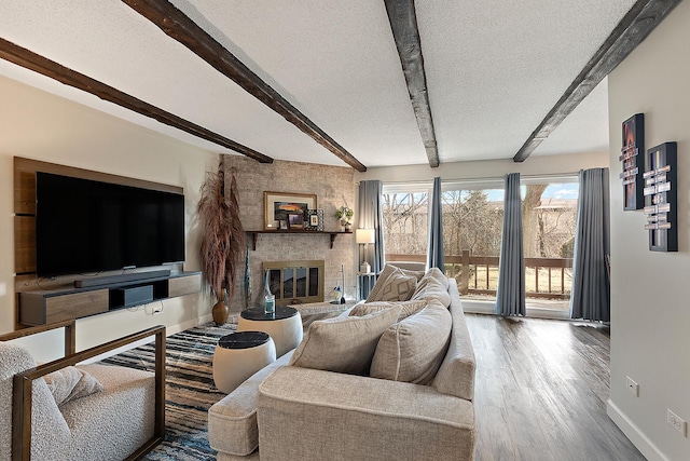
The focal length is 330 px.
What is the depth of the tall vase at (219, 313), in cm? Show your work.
Opposite edges: (219, 300), (219, 326)
Physical size ≈ 35.4 cm
Size in pixels = 326 - 300 = 26 px
Depth = focal length × physical size / size in pixels = 330 × 35.4 / 26 = 449.3 cm
